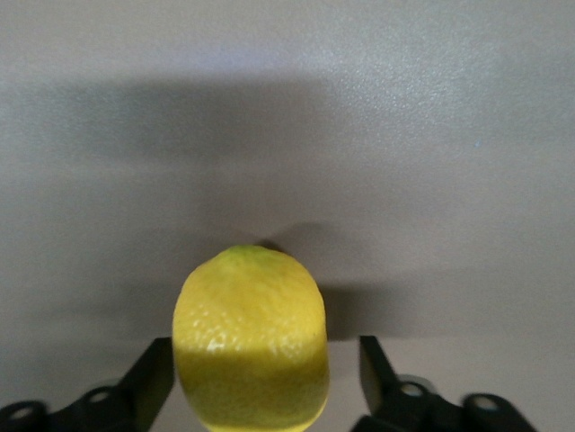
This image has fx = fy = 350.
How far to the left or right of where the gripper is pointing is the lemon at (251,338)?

Left 0.3 cm.

